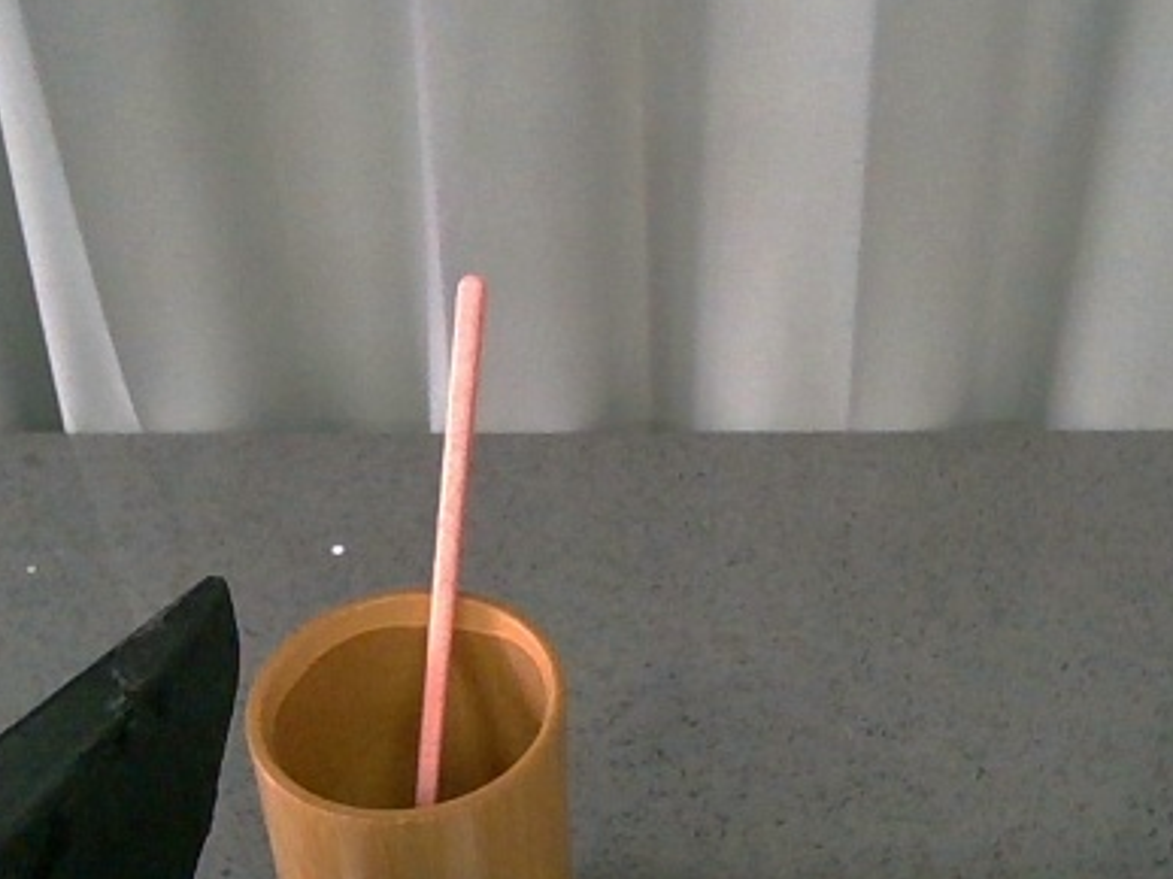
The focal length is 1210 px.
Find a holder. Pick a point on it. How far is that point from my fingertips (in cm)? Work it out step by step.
Where the fingertips would meet: at (706, 613), depth ≈ 10.0 cm
Holder: at (413, 844), depth ≈ 27.4 cm
Forward = object depth − fingertip depth = 27.4 − 10.0 = 17.4 cm
Right of the fingertips ≈ -5.3 cm
Down from the fingertips ≈ 9.2 cm
Straight-line distance = √(forward² + right² + down²) = √(17.4² + (-5.3)² + 9.2²) = 20.4 cm
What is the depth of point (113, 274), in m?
0.60
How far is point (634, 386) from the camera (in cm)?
66.1
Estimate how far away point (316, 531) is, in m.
0.57
